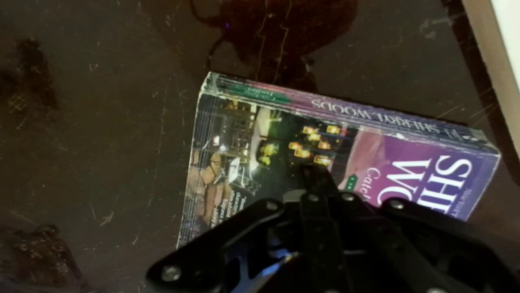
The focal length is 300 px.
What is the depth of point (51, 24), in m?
0.165
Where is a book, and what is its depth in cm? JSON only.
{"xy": [269, 128], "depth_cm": 15.8}
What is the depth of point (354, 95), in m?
0.178
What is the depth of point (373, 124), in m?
0.161
